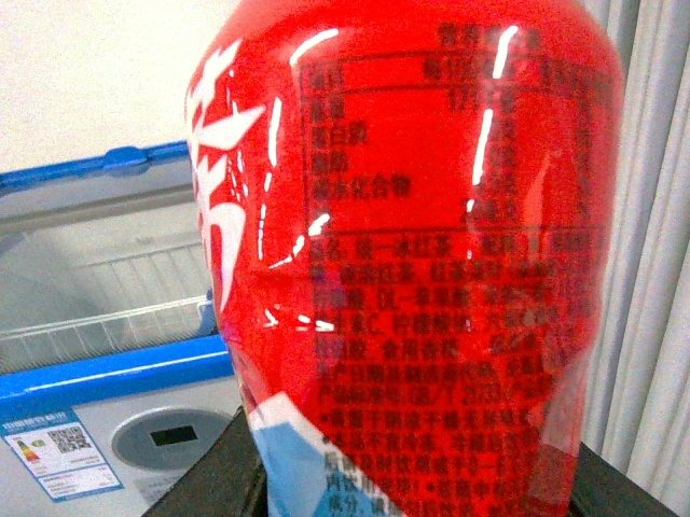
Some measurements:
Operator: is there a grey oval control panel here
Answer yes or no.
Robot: Yes.
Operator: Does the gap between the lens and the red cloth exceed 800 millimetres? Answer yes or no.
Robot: No red cloth in view.
